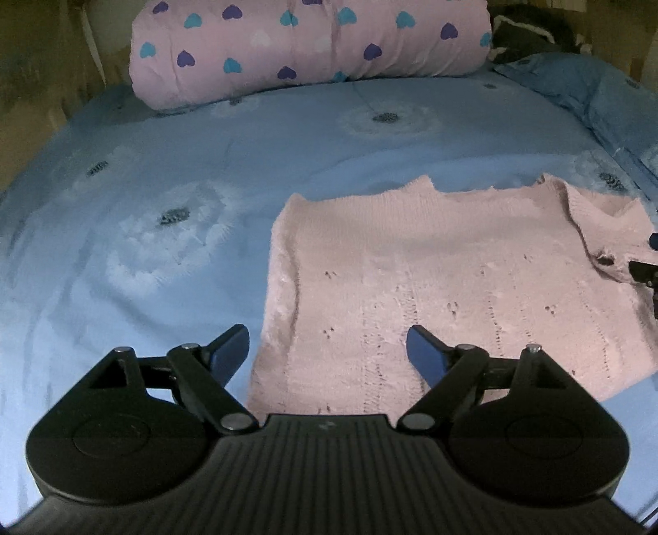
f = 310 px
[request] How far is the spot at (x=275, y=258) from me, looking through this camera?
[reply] 8.5 in
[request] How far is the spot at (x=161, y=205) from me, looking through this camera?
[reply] 13.9 in
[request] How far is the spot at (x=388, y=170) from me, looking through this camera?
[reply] 13.5 in
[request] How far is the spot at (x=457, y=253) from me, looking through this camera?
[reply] 7.6 in
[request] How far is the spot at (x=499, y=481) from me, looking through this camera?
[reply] 1.5 in
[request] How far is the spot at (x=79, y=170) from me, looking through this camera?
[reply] 20.7 in
